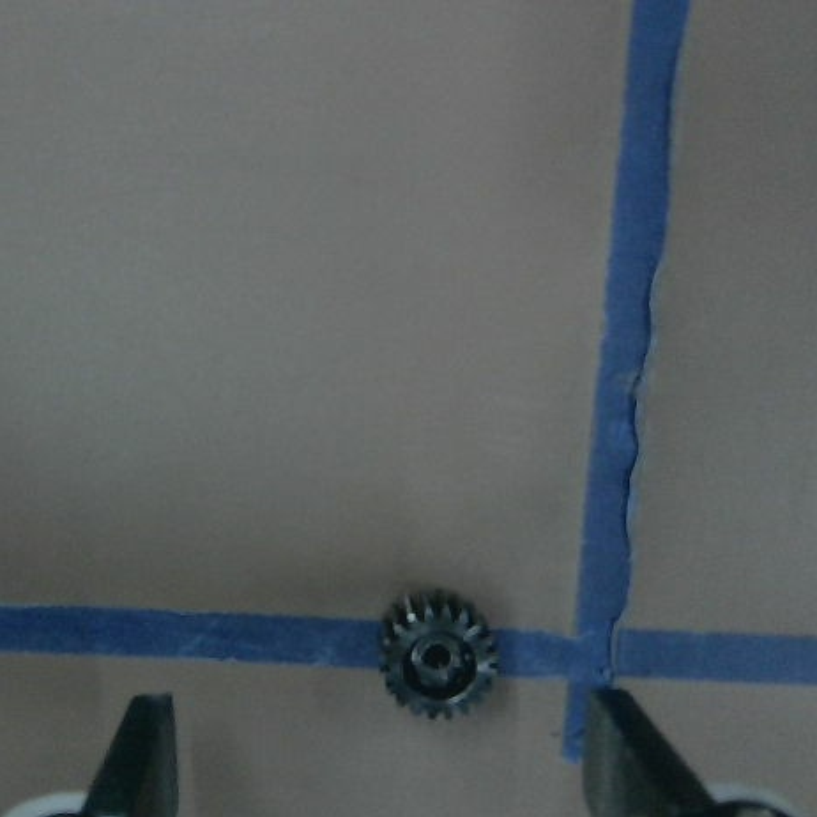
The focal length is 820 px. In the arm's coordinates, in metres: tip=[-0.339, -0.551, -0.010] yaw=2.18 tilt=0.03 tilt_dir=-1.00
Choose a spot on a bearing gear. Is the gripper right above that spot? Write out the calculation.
Bearing gear: pixel (435, 653)
Spot straight below the gripper: (375, 712)
Gap right in the picture ≈ 0.012 m
Gap up in the picture ≈ 0.014 m
Picture right, in the arm's axes = (cos(yaw), sin(yaw)) = (cos(2.18), sin(2.18)) = (-0.572, 0.820)
Picture up, in the arm's axes = (-sin(yaw), cos(yaw)) = (-0.820, -0.572)
Move = gap right × picture right + gap up × picture up = 0.012 × (-0.572, 0.820) + 0.014 × (-0.820, -0.572) = (-0.018, 0.002) m
New position = tip + move = (-0.339, -0.551) + (-0.018, 0.002) = (-0.357, -0.549) m
Distance to move = √((-0.018)² + 0.002²) = 0.018 m
Lined up (within 0.02 m)? 0.018 < 0.02, so yes
